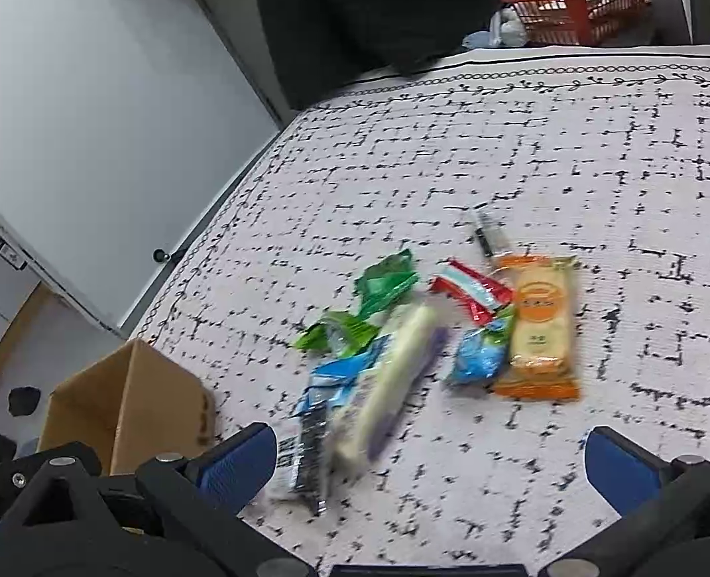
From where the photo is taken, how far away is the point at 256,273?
0.518m

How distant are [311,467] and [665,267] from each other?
257mm

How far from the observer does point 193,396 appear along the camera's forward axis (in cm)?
39.7

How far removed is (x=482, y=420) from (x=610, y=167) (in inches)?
9.18

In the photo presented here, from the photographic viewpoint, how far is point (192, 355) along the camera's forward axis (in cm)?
49.7

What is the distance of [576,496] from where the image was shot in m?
0.223

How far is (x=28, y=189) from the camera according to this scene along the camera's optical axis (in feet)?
3.900

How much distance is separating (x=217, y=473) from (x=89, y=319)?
1.804 m

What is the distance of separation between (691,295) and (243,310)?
399 millimetres

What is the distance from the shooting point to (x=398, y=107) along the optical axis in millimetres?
588

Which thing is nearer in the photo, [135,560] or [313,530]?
[135,560]

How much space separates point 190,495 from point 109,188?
153.6 centimetres

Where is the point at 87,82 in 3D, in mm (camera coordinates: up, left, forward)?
(617, 829, 1248)

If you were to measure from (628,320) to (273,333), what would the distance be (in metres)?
0.298

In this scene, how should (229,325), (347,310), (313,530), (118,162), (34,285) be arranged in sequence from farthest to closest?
1. (34,285)
2. (118,162)
3. (229,325)
4. (347,310)
5. (313,530)

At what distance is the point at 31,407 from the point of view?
1.628 metres

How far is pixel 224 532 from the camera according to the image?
2.60 inches

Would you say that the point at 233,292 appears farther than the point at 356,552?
Yes

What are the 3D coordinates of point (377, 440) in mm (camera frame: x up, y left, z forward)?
(-95, -13, 300)

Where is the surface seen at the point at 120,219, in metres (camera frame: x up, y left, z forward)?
(0.219, 0.741, 1.426)

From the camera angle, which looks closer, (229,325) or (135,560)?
(135,560)

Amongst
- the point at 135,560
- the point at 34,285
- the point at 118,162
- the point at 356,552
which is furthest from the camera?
the point at 34,285

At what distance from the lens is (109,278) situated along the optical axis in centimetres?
142.9
